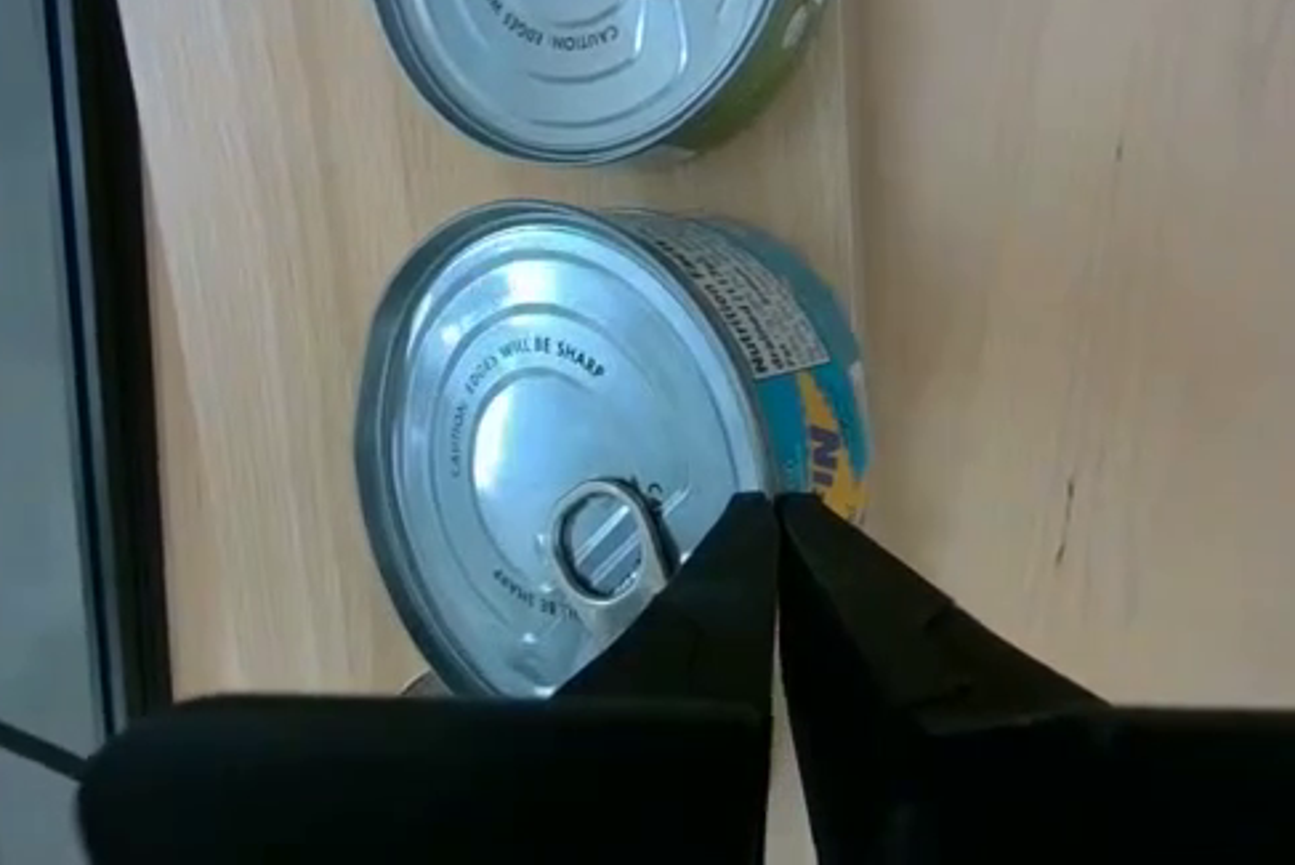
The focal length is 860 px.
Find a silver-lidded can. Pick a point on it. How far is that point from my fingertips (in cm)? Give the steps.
Where the fingertips would meet: pixel (770, 544), depth ≈ 11.0 cm
Silver-lidded can: pixel (596, 27), depth ≈ 15.3 cm
Forward = object depth - fingertip depth = 15.3 - 11.0 = 4.3 cm
Right of the fingertips ≈ -2.7 cm
Down from the fingertips ≈ -8.4 cm
Distance = sqrt(forward^2 + right^2 + down^2) = sqrt(4.3^2 + (-2.7)^2 + (-8.4)^2) = 9.8 cm
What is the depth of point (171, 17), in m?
0.225
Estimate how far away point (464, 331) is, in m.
0.133
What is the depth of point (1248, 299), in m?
0.191
